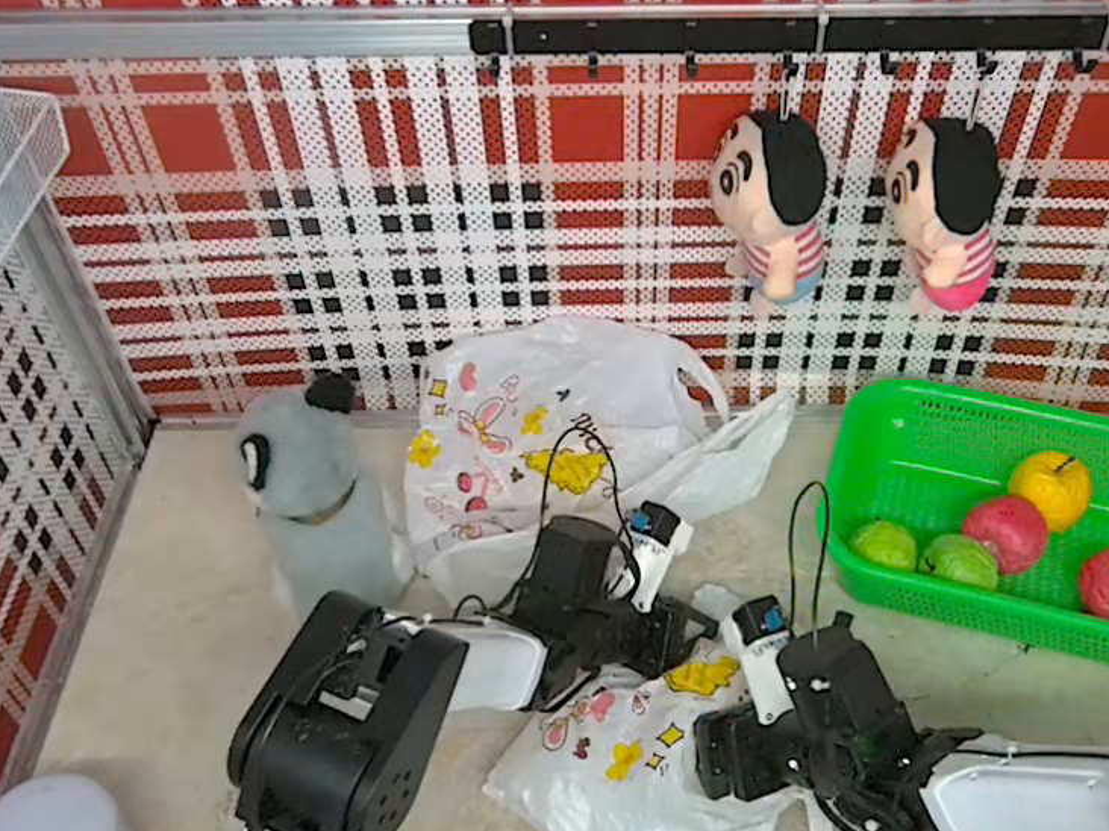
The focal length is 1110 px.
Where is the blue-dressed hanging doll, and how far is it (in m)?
(770, 171), 0.925 m
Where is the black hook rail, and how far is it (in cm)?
(1079, 40), 90.3 cm
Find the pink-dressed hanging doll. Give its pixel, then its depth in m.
(944, 182), 0.940 m
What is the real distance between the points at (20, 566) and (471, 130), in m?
0.59
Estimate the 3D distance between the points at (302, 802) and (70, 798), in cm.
34.7
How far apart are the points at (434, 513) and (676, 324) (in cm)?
33.8
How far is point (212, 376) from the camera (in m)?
1.24
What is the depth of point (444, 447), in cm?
114.6
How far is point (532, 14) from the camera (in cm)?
92.4
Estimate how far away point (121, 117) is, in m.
0.99
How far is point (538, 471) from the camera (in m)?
1.14
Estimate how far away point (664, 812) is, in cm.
84.2
